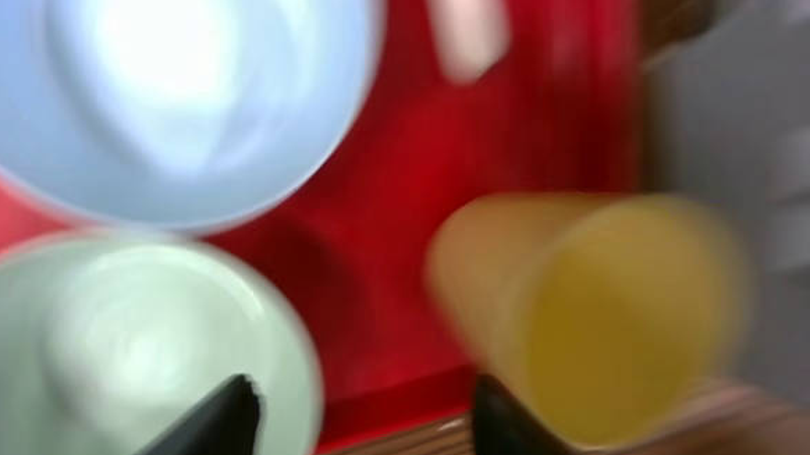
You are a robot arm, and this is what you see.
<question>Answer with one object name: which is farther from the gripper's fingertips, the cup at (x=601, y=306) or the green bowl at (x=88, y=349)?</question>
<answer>the green bowl</answer>
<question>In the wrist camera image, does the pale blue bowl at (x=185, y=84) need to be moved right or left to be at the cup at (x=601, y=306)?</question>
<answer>right</answer>
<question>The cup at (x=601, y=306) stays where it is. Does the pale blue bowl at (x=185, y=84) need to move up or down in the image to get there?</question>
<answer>down</answer>
